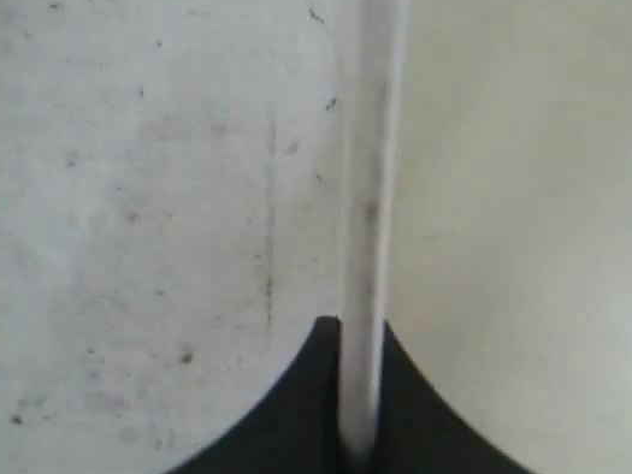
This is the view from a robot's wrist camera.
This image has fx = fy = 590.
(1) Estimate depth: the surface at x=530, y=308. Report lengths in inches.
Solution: ~9.3 inches
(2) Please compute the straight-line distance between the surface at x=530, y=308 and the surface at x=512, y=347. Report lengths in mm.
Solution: ~17 millimetres
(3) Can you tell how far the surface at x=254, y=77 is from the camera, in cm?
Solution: ~18.7 centimetres
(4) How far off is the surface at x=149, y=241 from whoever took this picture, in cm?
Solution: ~18.6 centimetres
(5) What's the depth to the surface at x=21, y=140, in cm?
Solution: ~17.1 centimetres
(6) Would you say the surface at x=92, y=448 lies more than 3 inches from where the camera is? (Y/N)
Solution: Y
